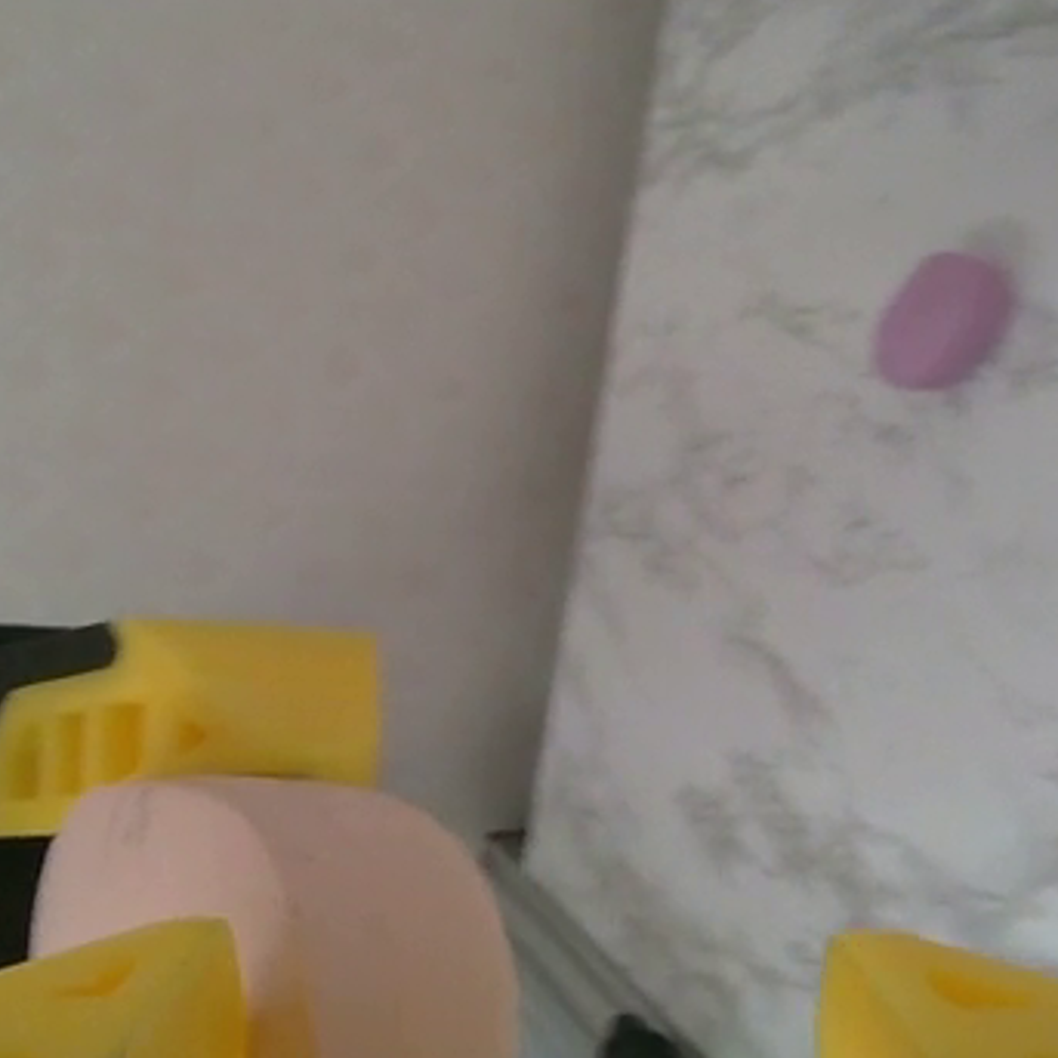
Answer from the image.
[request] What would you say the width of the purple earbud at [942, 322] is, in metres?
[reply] ~0.044 metres
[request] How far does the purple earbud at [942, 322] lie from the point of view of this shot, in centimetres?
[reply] ~47.1 centimetres
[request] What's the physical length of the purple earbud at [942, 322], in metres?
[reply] ~0.062 metres
